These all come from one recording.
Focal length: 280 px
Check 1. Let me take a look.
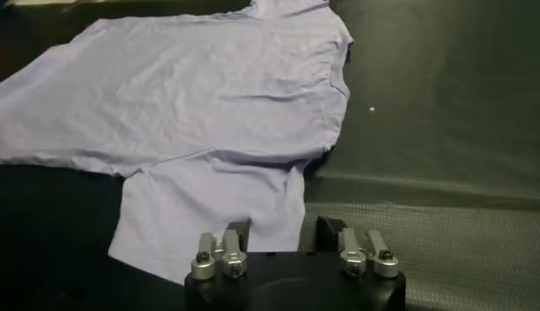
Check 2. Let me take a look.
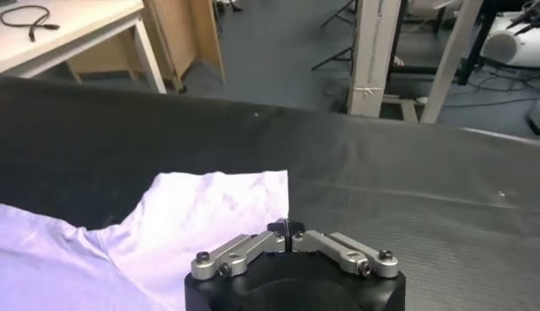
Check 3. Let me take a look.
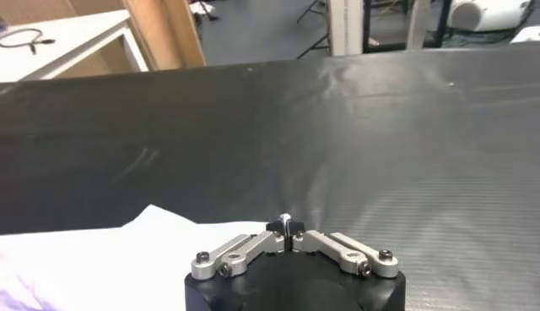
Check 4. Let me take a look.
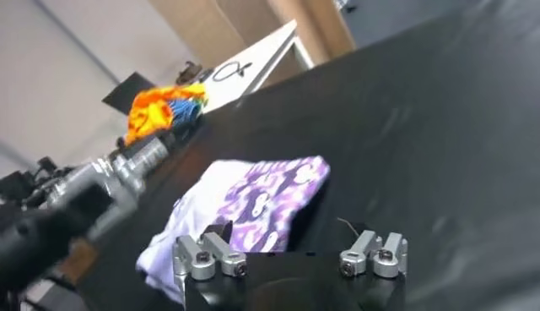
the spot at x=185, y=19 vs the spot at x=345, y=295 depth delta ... 216.6 centimetres
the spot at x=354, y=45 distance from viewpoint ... 205.1 centimetres
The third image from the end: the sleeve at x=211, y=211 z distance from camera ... 26.8 centimetres
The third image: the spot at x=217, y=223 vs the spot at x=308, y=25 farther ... The spot at x=308, y=25
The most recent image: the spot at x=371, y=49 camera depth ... 50.9 centimetres
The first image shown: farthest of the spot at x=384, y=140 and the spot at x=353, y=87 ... The spot at x=353, y=87
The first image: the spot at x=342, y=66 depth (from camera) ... 35.8 centimetres
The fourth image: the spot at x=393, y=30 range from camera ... 241.0 centimetres
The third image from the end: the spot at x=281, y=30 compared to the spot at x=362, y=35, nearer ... The spot at x=362, y=35
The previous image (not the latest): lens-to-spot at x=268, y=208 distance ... 24.8 centimetres
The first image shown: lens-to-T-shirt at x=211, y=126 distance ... 32.2 centimetres
